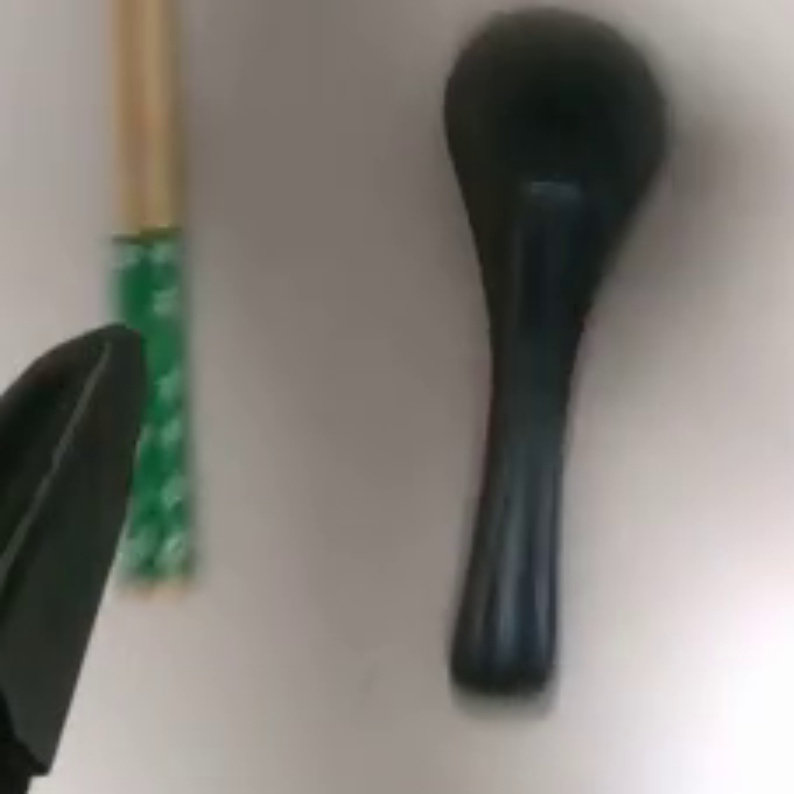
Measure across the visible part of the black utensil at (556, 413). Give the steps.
True size ≈ 13.6 cm
Endpoints: (556, 12), (556, 662)
Size in pixels = 662 - 12 = 650 px
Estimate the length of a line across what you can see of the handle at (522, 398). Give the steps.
True size ≈ 10.6 cm
Endpoints: (500, 695), (539, 182)
Size in pixels = √((539 - 500)² + (695 - 182)²) = 514 px
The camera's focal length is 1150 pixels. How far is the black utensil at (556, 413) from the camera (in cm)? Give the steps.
Distance from the camera = focal length · true size / size in pixels = 1150 · 13.6 / 650 = 24.1 cm
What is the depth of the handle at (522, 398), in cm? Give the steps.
Distance from the camera = focal length · true size / size in pixels = 1150 · 10.6 / 514 = 23.7 cm
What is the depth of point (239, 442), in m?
0.252
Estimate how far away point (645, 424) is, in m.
0.254
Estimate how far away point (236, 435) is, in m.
0.252
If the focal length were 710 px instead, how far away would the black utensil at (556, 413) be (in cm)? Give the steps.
Distance from the camera = focal length · true size / size in pixels = 710 · 13.6 / 650 = 14.9 cm
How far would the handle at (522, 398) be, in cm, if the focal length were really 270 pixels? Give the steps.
Distance from the camera = focal length · true size / size in pixels = 270 · 10.6 / 514 = 5.6 cm
